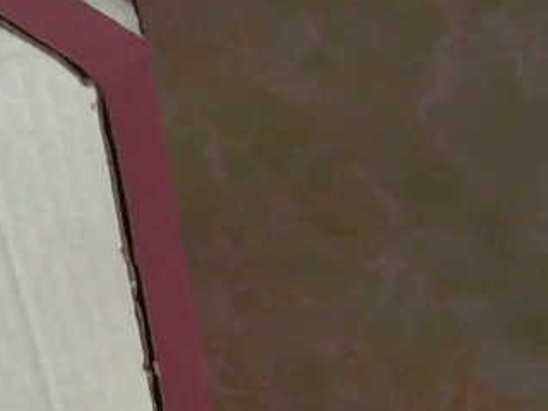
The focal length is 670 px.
estimated depth of pixel <482, 55>: 29 centimeters.
sensor-to-pixel <379, 225> distance: 27 centimeters.
Distance (pixel <225, 38>, pixel <473, 351>): 16 centimeters.
distance camera to pixel <473, 351>: 27 centimeters.
pixel <233, 291> z-depth: 25 centimeters.
depth at pixel <540, 202>: 29 centimeters.
pixel <319, 113> depth: 27 centimeters.
pixel <225, 38> distance to camera: 26 centimeters.
